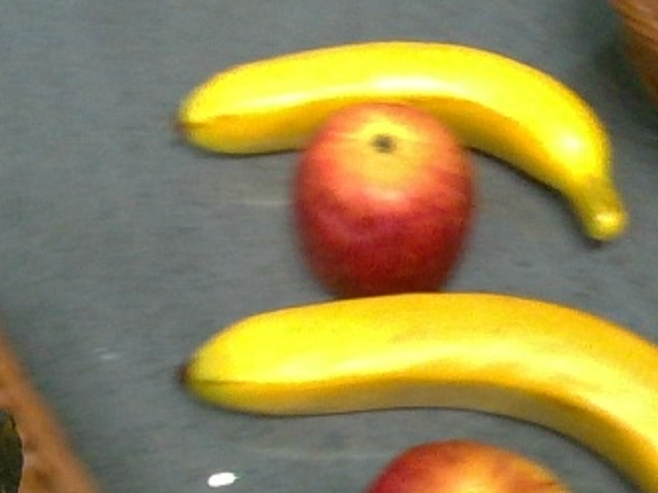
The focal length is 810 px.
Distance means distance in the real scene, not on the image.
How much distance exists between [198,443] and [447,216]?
4.58 inches

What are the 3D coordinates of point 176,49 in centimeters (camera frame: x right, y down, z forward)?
(-8.3, -10.7, 43.1)

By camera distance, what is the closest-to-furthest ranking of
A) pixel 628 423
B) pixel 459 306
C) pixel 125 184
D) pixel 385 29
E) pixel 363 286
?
pixel 628 423 < pixel 459 306 < pixel 363 286 < pixel 125 184 < pixel 385 29

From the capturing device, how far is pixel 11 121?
0.388 m

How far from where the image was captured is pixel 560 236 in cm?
33.6

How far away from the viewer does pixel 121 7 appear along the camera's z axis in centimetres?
46.2

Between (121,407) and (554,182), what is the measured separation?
0.624 ft

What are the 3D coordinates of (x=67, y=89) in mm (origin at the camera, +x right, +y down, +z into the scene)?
(-135, -81, 407)

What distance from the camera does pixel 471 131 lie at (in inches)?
13.61

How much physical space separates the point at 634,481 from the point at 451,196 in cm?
11.0

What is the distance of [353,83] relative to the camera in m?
0.352

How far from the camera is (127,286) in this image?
0.319 metres

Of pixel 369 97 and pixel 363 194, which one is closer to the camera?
pixel 363 194

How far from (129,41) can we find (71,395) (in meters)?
0.227

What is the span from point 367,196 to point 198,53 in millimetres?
193

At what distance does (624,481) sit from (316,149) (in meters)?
0.152

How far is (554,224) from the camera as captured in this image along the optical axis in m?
0.340

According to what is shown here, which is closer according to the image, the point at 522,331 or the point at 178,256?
the point at 522,331

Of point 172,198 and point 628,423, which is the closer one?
point 628,423

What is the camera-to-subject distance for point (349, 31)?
1.442 feet

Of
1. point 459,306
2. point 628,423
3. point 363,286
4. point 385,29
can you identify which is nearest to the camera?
point 628,423

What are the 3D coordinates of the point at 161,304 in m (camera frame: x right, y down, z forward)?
(-0.066, 0.023, 0.313)

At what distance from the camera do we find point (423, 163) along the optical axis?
280 millimetres
